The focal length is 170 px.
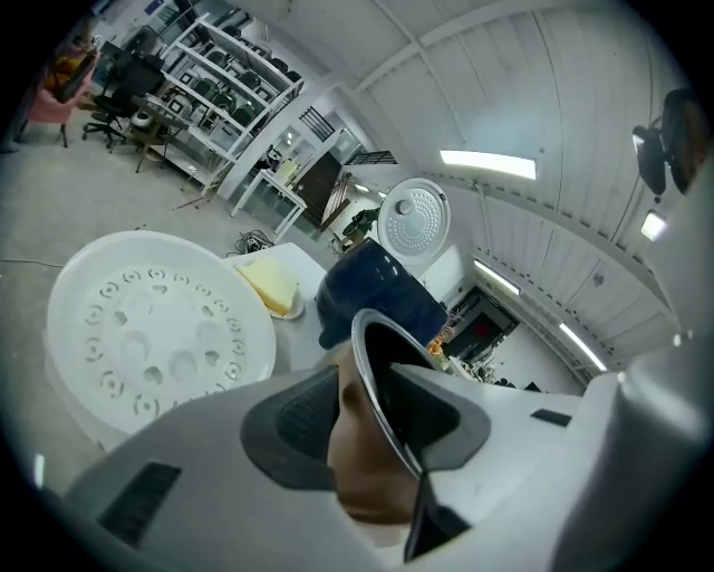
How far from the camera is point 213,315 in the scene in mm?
168

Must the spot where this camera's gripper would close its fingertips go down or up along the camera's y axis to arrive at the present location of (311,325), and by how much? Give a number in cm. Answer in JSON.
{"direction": "down", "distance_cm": 3.1}

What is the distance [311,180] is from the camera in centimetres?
507.2

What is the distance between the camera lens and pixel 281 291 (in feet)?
0.928

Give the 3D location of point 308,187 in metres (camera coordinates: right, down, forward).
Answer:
(-1.757, -3.226, 4.988)

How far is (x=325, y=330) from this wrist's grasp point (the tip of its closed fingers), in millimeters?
220

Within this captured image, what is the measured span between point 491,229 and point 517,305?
7.850 ft

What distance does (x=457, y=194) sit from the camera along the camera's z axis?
2.684 metres

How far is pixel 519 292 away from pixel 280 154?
9.005 m

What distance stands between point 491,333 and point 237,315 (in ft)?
19.148

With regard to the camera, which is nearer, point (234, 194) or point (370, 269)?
point (370, 269)

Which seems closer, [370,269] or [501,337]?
[370,269]

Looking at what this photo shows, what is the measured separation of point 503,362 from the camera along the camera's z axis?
357.4cm

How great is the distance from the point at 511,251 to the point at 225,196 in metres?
5.049

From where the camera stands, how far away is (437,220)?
1.653 feet

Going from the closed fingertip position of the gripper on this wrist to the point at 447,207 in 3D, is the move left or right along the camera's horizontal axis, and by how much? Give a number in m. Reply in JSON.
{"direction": "right", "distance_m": 0.268}

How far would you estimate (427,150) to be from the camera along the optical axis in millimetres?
2294

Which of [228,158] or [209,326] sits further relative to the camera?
[228,158]

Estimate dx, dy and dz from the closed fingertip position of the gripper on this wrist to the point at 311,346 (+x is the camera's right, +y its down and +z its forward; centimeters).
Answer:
(-9.7, 5.8, 17.4)

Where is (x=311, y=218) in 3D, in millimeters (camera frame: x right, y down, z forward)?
(-1586, -2110, 5049)

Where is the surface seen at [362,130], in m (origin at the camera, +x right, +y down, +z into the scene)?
(0.013, -6.353, 5.495)

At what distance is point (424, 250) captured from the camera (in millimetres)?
543

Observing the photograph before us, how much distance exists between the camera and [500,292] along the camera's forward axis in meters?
3.797

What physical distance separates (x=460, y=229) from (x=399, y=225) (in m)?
3.755

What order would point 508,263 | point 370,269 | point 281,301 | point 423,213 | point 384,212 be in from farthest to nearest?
1. point 508,263
2. point 423,213
3. point 384,212
4. point 370,269
5. point 281,301

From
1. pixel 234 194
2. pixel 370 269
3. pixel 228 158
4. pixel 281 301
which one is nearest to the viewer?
pixel 281 301

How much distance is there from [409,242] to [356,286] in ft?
0.988
